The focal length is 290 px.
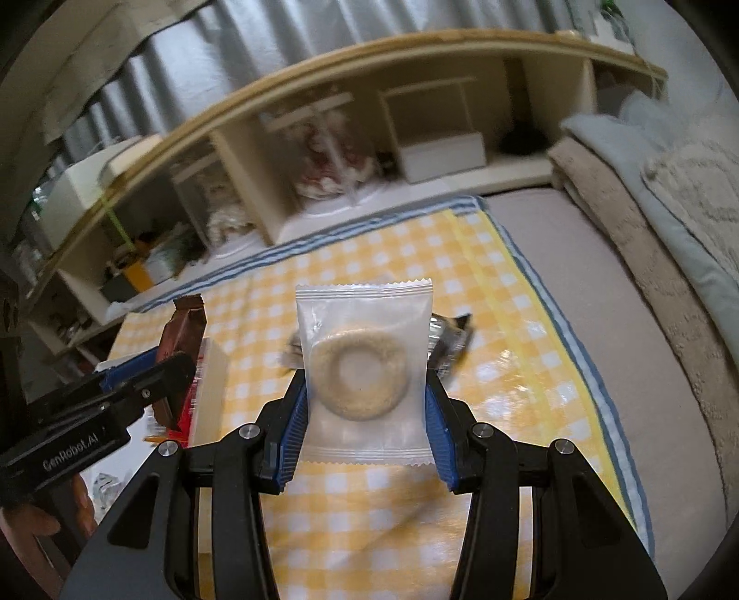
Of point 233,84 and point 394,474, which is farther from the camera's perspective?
point 233,84

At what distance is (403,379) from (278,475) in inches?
2.38

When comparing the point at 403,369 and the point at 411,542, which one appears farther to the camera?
the point at 411,542

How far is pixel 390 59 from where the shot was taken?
296mm

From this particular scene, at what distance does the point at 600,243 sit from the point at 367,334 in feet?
1.365

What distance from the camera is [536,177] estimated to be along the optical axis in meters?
0.421

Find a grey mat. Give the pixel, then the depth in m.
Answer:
(600,323), 0.240 m

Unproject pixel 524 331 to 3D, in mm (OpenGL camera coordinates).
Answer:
(164, -28, -256)

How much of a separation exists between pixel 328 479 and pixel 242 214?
49.6 centimetres

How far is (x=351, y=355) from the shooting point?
10.9 cm

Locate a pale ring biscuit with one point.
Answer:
(363,369)

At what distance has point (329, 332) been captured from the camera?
0.365 feet

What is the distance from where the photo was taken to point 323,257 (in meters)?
0.413

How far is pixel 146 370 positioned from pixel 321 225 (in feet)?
1.342

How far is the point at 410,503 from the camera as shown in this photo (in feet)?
0.622

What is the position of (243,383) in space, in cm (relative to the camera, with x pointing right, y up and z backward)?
(-14.7, -9.7, -31.7)

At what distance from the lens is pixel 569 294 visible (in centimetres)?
27.8

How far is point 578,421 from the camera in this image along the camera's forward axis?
7.01 inches

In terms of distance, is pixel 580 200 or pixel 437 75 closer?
pixel 580 200

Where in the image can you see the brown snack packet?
[183, 333]
